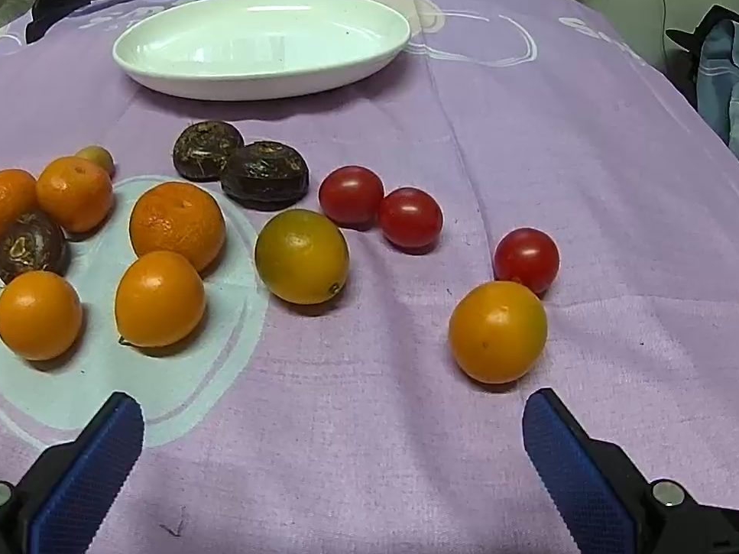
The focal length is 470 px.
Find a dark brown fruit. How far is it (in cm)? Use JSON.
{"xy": [266, 173], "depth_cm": 23.1}
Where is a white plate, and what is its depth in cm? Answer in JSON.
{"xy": [279, 42], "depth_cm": 40.7}
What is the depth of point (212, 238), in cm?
20.1
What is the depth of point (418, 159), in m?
0.28
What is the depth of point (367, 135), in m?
0.29
